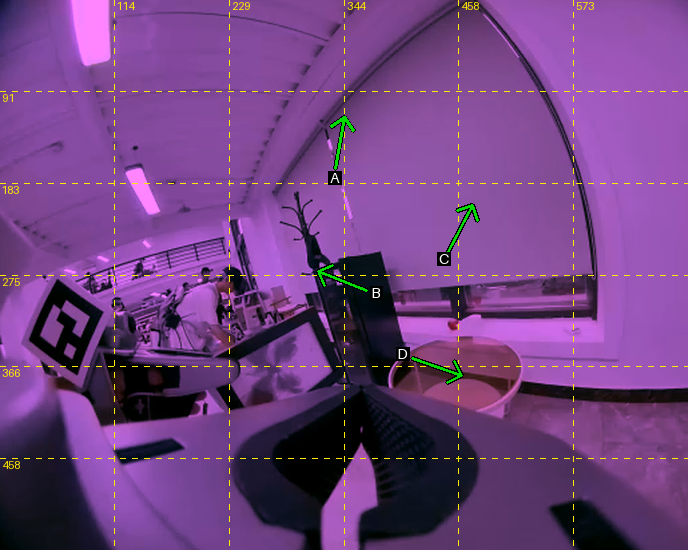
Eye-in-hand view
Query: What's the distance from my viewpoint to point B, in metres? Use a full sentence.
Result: The distance between the lens and point B is 1.5 metres.
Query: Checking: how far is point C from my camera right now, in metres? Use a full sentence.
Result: The picture puts point C at a depth of 1.1 metres.
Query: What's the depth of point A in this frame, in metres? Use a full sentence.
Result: Along the camera's viewing axis, point A is 1.7 metres out.
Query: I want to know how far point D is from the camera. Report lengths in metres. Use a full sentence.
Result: The distance between the camera and point D comes out to 1.0 metres.
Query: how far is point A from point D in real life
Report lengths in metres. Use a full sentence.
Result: The direct distance between point D and point A works out to 2.3 metres.
